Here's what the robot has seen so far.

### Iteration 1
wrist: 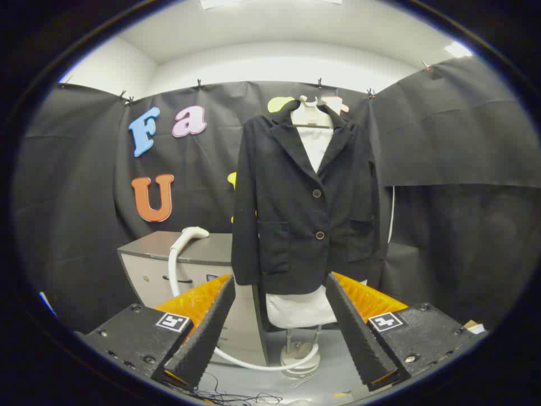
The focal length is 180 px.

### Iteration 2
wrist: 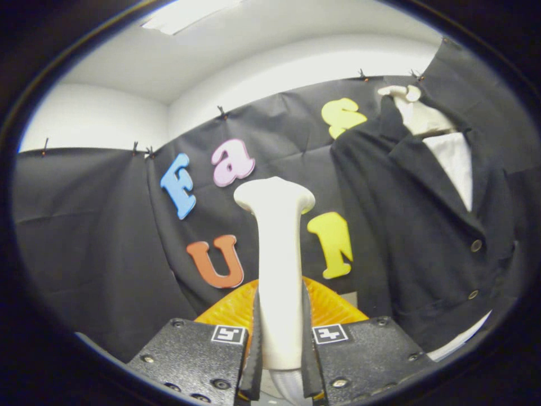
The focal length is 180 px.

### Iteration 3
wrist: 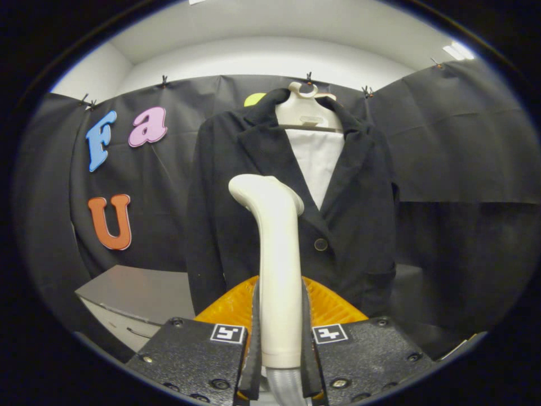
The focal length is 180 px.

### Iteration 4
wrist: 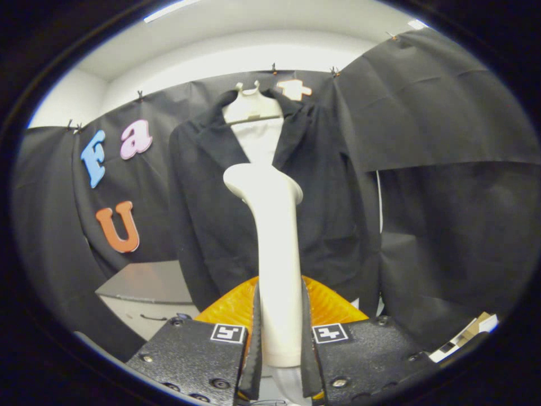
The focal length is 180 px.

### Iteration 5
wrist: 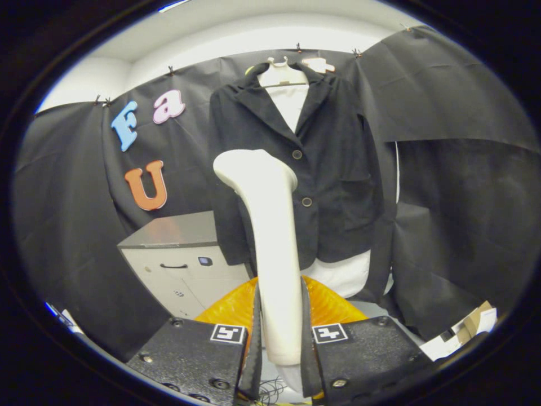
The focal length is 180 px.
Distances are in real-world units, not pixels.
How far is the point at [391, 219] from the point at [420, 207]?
roughly 181 millimeters

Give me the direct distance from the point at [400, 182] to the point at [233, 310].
roughly 990 millimeters

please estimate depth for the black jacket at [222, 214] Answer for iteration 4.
roughly 350 millimeters

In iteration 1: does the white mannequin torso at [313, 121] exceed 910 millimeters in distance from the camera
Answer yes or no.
no

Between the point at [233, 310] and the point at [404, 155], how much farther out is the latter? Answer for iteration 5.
roughly 612 millimeters

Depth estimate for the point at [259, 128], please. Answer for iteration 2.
roughly 762 millimeters

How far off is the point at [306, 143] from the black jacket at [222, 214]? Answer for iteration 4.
roughly 247 millimeters

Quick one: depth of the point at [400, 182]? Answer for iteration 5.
roughly 761 millimeters

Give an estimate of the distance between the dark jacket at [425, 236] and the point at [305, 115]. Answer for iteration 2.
roughly 742 millimeters

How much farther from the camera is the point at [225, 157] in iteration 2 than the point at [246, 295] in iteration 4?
686 millimeters

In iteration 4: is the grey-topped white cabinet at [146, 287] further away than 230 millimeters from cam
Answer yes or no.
yes

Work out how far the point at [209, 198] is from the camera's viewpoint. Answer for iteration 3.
roughly 272 millimeters

